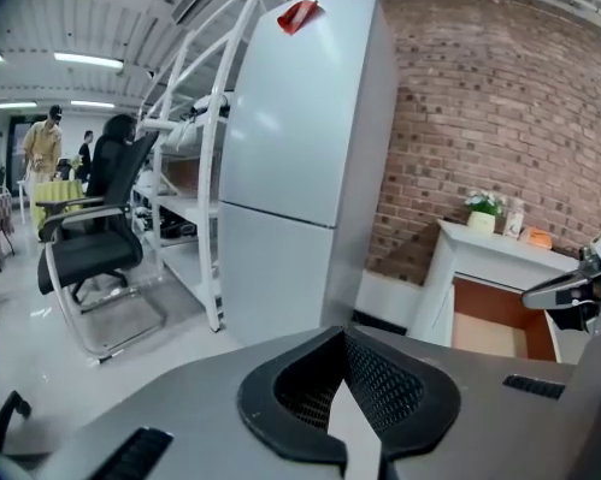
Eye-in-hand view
Which is the far one, point (316, 185) or point (176, 207)?
point (176, 207)

Is it the case that point (436, 310) is closer to the camera than point (222, 323)? Return a boolean.
True

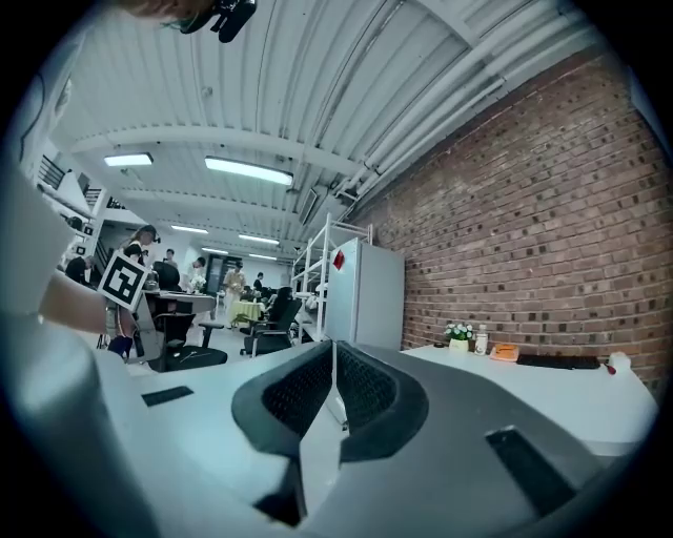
Which is the far one, point (241, 250) or point (440, 326)?
point (241, 250)

Is it the case that point (231, 352) is closer to the camera than point (239, 317)? Return a boolean.
True

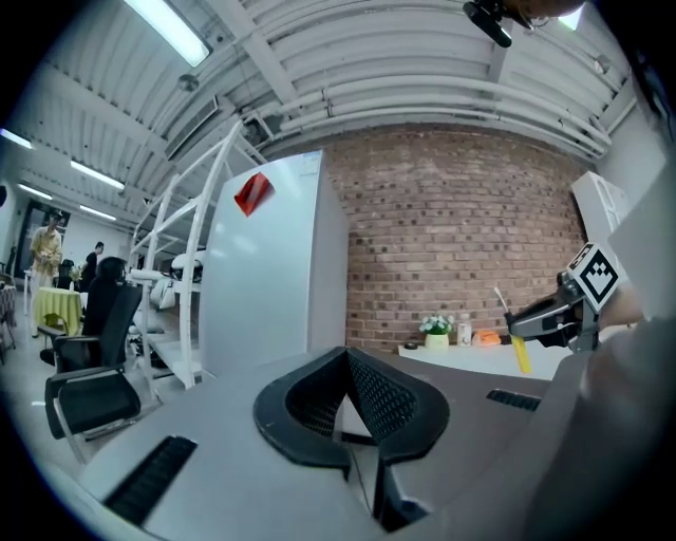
Which is the far one, point (281, 142) or point (213, 346)?
point (281, 142)

Is it the case that point (444, 318) is closer to the camera than point (340, 165)? Return a boolean.
True

